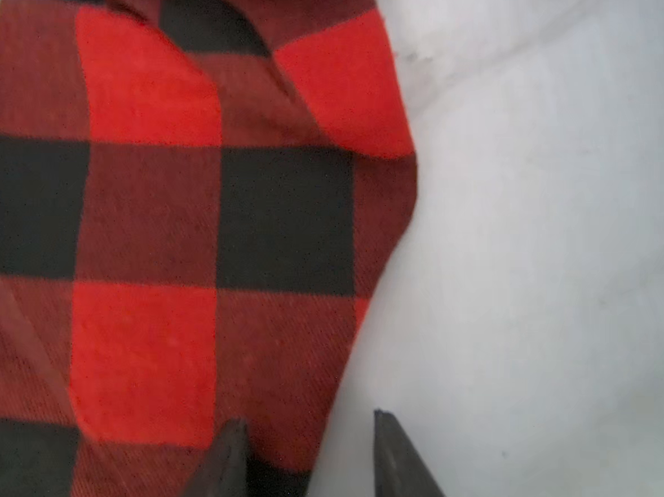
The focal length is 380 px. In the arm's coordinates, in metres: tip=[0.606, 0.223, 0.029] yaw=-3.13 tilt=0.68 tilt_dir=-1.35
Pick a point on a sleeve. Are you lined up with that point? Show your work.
Sleeve: at (168, 186)
Spot straight below the gripper: (303, 435)
Error right in the image ≈ -0.037 m
Error up in the image ≈ 0.061 m
Image right, in the arm's axes = (cos(yaw), sin(yaw)) = (cos(-3.13), sin(-3.13)) = (-1.000, -0.012)
Image up, in the arm's axes = (-sin(yaw), cos(yaw)) = (0.012, -1.000)
Move = error right × image right + error up × image up = -0.037 × (-1.000, -0.012) + 0.061 × (0.012, -1.000) = (0.038, -0.061) m
Goal = tip + move = (0.606, 0.223) + (0.038, -0.061) = (0.644, 0.162) m
Distance to move = √(0.038² + (-0.061)²) = 0.072 m
Lined up (within 0.02 m)? 0.072 ≥ 0.02, so no
